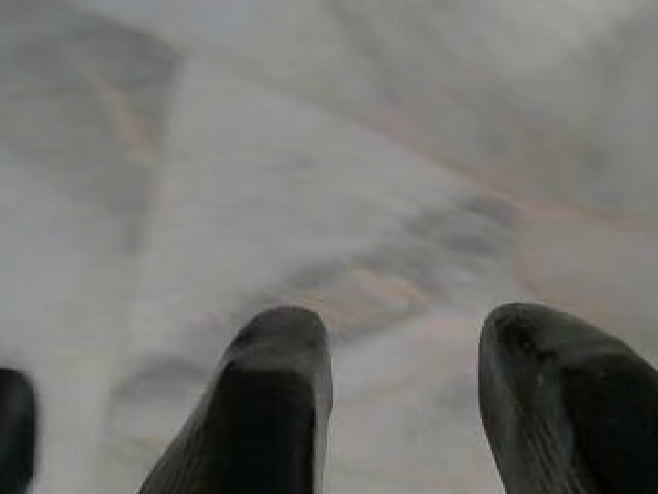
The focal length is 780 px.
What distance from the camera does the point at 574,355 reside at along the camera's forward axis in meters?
0.077

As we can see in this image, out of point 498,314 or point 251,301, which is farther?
point 251,301

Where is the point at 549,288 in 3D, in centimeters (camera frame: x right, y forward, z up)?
(18.7, 67.6, -3.5)

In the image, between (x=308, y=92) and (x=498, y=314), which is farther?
(x=308, y=92)

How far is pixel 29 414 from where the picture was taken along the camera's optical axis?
0.647 metres

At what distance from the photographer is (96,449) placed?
2.156 ft

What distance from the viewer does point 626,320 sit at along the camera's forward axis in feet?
2.211

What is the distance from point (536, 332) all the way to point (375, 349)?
1.935 ft

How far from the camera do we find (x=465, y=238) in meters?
0.680

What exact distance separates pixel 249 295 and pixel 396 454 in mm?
185

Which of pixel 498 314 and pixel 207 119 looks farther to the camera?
pixel 207 119

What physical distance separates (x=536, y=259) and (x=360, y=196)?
0.527 feet

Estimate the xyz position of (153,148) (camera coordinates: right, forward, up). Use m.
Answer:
(-0.159, 0.695, 0.089)

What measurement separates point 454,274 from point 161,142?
0.284m

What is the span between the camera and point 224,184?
68.6cm

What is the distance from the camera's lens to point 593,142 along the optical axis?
0.697 metres

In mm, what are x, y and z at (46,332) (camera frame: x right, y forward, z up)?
(-250, 673, -75)

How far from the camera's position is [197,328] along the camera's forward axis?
67.0 centimetres

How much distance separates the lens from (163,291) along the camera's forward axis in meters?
0.673

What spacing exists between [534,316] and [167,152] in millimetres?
631

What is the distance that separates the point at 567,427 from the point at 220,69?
672 millimetres
